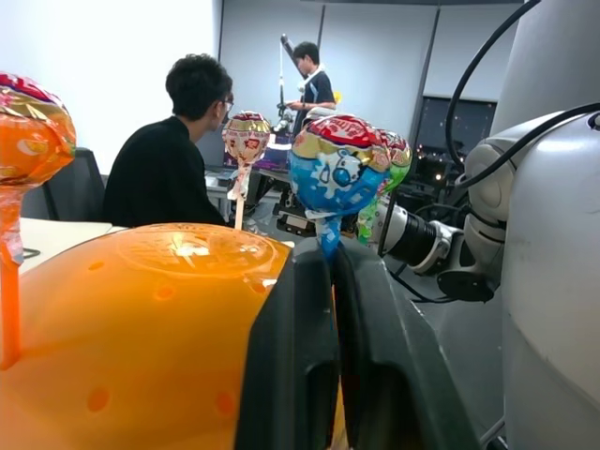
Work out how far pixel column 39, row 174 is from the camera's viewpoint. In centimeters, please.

9.7 cm.

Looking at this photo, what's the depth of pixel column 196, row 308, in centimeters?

11.7 cm.

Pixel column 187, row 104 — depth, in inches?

44.1 in.

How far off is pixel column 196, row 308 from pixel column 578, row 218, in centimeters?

25.6 cm.

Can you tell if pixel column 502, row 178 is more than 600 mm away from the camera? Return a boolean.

False

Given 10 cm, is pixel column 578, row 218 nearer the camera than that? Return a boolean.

False

